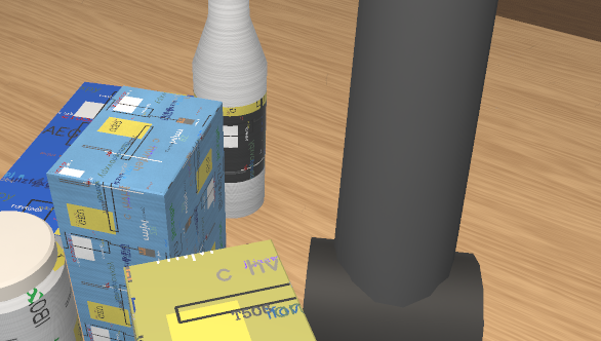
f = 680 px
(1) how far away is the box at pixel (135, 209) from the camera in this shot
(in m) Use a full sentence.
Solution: The depth of the box at pixel (135, 209) is 0.357 meters.
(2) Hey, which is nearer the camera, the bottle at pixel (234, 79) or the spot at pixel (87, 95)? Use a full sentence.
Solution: Between the bottle at pixel (234, 79) and the spot at pixel (87, 95), the one closer to the camera is the bottle at pixel (234, 79).
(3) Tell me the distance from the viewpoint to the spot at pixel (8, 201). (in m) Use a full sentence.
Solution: The camera sees the spot at pixel (8, 201) at a depth of 0.581 meters.
